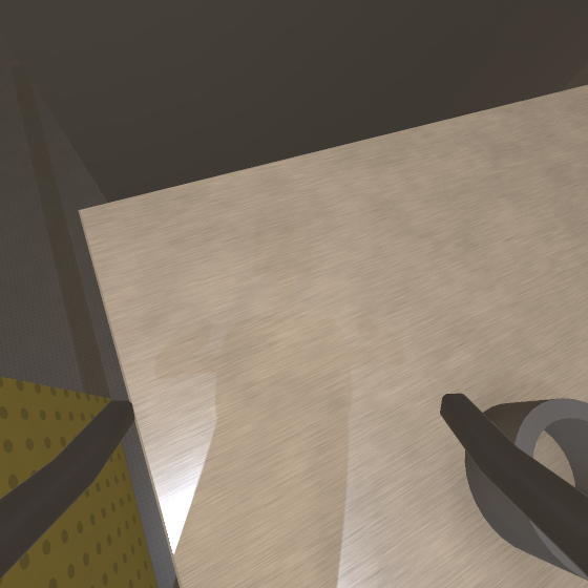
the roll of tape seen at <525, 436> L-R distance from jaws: 151 mm to the right
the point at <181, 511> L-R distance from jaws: 69 mm to the left
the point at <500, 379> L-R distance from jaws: 178 mm to the right
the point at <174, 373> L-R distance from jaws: 83 mm to the left
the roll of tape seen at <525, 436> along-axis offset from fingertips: 70 mm
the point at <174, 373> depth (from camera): 234 mm
